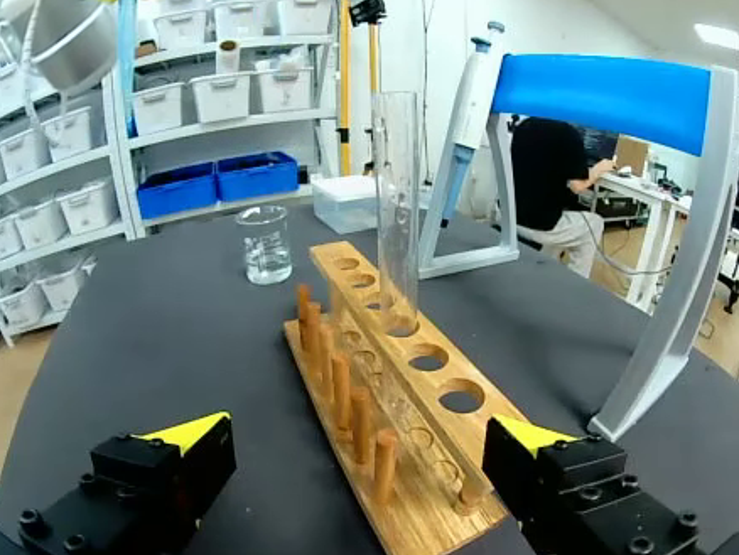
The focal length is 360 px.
I want the one farther from the camera, the wooden rack at (388, 405) or the surface at (225, 32).

the surface at (225, 32)

For this image, determine the depth of the pipette at (476, 85).

30.1 cm

Assess if the surface at (510, 444) is at a larger distance from the camera than the surface at (395, 103). Yes or no?

no

